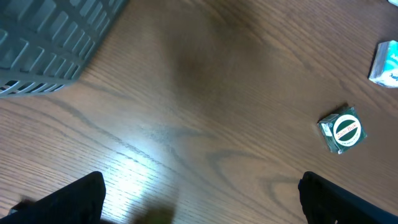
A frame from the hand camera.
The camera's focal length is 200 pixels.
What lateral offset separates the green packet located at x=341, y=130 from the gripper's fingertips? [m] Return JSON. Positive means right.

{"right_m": 0.248}

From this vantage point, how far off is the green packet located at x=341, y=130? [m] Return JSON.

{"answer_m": 0.351}

